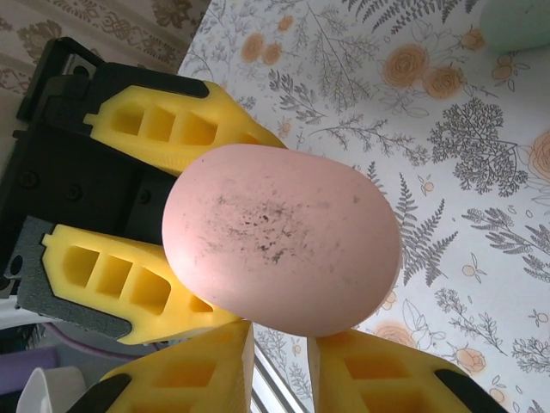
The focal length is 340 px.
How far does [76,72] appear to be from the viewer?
0.123 meters

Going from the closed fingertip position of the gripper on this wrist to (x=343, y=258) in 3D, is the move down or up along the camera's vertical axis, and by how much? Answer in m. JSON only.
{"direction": "up", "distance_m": 0.025}

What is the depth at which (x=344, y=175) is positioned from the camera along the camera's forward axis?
0.243 feet

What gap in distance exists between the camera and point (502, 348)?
0.237 meters

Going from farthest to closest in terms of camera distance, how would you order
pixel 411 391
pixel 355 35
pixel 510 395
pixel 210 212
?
pixel 355 35, pixel 510 395, pixel 210 212, pixel 411 391

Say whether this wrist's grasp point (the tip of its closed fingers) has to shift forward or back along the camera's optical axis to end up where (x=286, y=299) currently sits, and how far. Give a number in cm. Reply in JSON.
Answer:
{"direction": "back", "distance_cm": 2.3}

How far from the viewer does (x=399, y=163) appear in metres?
0.301

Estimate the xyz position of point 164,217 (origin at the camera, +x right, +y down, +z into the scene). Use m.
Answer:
(-0.029, 0.003, 0.085)

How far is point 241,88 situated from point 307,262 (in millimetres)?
415

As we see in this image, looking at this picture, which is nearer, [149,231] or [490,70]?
[149,231]

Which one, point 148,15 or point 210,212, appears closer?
point 210,212

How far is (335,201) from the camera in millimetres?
71

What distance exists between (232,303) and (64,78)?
95 millimetres

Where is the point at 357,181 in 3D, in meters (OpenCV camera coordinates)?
(0.017, -0.006, 0.074)

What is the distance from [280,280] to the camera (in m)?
0.070

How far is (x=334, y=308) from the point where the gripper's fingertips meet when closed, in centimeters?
2.9

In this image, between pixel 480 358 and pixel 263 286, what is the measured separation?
0.819 ft

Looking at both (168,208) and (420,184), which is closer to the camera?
(168,208)

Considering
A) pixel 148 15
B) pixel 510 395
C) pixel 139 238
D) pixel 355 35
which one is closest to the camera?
pixel 139 238

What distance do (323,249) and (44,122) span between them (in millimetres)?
104

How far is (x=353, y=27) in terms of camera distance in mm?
349

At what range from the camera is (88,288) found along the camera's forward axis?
0.093 meters

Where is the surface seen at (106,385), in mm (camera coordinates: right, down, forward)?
(-31, 32, 60)

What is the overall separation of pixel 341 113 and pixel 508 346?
0.244 metres

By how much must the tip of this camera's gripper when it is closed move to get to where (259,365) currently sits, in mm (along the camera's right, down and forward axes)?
(-22, 140, 276)

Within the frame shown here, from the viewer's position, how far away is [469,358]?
24.9 centimetres

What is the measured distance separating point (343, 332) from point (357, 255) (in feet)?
0.073
